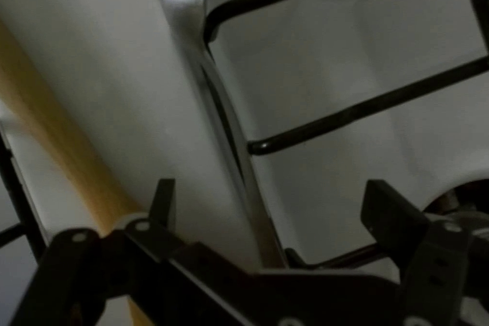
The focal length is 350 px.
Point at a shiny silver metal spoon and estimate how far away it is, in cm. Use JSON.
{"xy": [236, 128], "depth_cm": 17.9}
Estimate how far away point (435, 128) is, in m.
0.201
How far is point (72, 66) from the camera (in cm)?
17.2
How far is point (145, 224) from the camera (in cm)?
11.7
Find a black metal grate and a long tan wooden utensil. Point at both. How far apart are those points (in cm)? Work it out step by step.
Black metal grate: pixel (372, 106), depth: about 15.4 cm
Long tan wooden utensil: pixel (31, 109), depth: about 15.8 cm
Gap in the image plane: about 15.0 cm
Depth gap = 15.8 - 15.4 = 0.4 cm
Total distance = sqrt(gap in the image plane^2 + depth gap^2) = sqrt(15.0^2 + 0.4^2) = 15.0 cm
